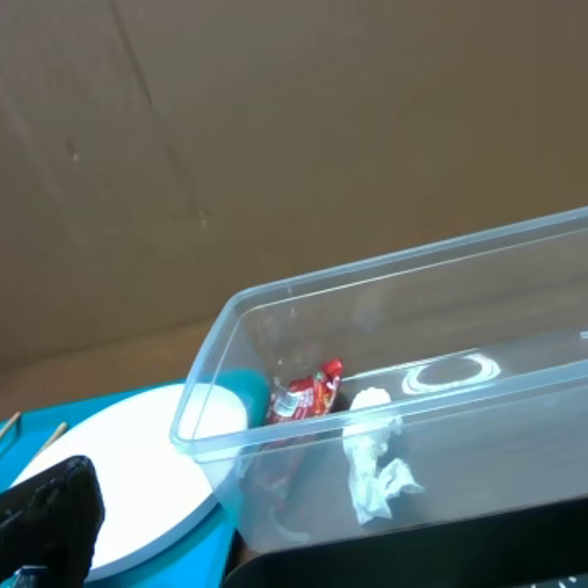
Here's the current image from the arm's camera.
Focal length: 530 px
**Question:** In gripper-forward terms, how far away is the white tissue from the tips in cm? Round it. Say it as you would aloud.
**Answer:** fourteen centimetres

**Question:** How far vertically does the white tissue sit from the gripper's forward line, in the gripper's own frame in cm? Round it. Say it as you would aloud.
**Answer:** down: fourteen centimetres

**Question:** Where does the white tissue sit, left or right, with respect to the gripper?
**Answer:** right

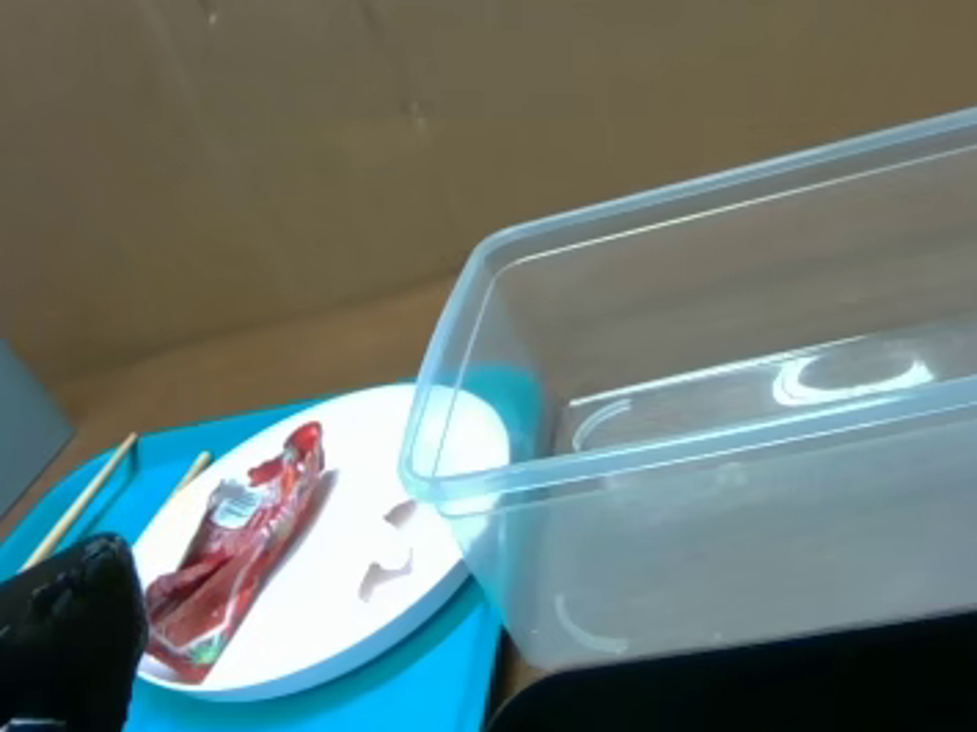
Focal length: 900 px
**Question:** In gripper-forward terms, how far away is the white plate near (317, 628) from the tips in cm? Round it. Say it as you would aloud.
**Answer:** nineteen centimetres

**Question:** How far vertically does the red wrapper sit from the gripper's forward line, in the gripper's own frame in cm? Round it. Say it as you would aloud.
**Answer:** down: twenty-two centimetres

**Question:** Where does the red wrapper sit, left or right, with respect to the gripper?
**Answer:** left

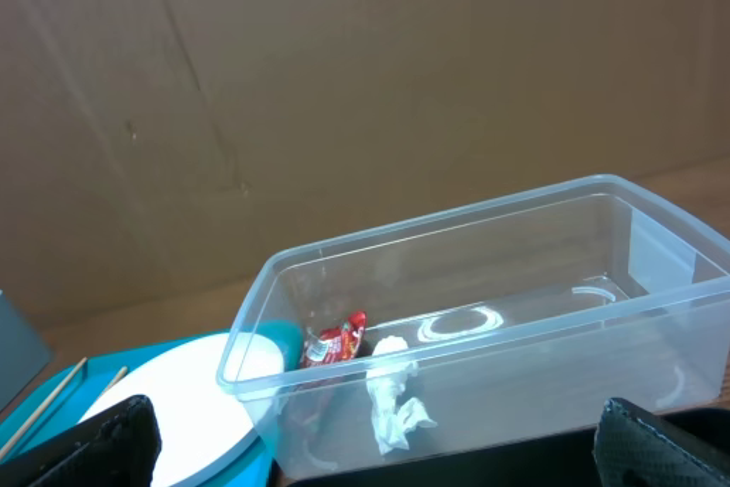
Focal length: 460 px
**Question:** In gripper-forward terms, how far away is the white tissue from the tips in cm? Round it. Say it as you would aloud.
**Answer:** fifteen centimetres

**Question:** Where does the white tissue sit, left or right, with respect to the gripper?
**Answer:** right

